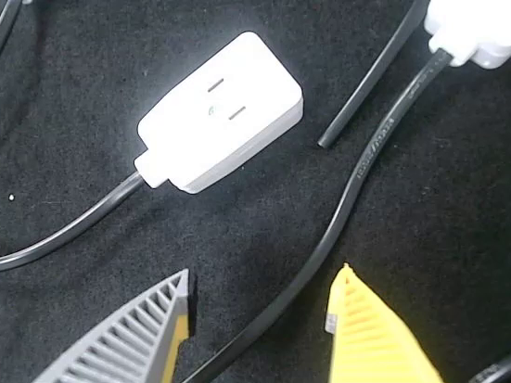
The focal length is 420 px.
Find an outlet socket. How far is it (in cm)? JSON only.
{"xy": [219, 112], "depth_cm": 13.2}
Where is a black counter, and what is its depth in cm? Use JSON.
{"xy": [66, 74], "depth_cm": 17.2}
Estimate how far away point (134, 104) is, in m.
0.162
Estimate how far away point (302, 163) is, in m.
0.142
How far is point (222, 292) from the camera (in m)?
0.143
